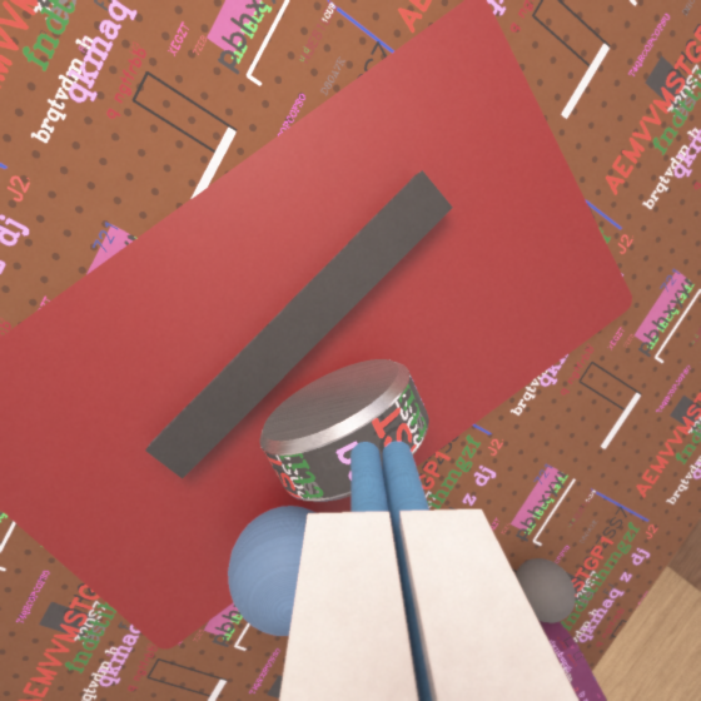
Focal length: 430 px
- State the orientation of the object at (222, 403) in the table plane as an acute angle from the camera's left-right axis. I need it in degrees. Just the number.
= 44
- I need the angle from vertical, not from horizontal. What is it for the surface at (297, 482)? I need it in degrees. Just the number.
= 43
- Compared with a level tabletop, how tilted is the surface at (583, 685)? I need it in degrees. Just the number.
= 0
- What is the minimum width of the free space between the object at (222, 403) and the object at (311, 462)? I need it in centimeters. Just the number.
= 1.0
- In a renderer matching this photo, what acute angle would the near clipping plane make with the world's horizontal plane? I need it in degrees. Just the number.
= 15
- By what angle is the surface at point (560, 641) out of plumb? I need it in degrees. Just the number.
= 0
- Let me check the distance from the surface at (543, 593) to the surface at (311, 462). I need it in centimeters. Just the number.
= 21.1
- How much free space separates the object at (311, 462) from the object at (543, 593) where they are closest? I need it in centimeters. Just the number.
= 15.9
